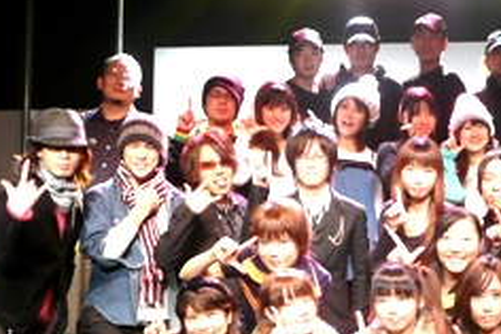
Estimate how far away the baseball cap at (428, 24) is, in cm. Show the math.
Opposite edges: (412, 24), (447, 28)
True span ≈ 18.2 cm
Span in the image = sqrt((447 - 412)^2 + (28 - 24)^2) = 35 px
Focal length ≈ 1260 px
Distance = focal length * true span / span in the image = 1260 * 18.2 / 35 = 655.2 cm
